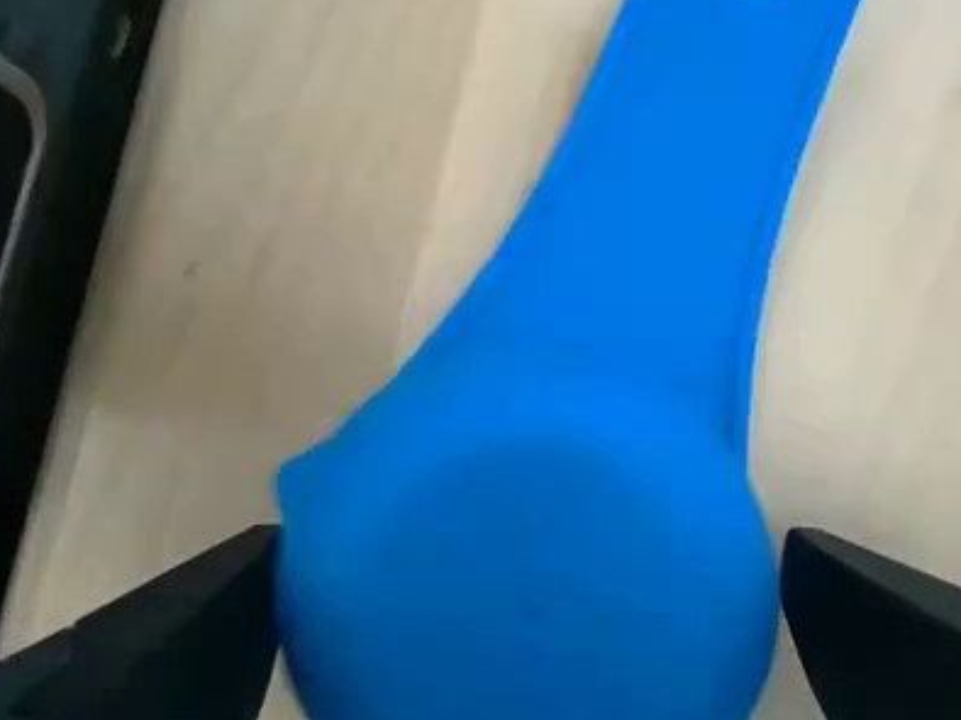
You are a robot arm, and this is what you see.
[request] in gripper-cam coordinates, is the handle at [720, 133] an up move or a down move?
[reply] Up
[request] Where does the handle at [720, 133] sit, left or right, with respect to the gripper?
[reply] Right
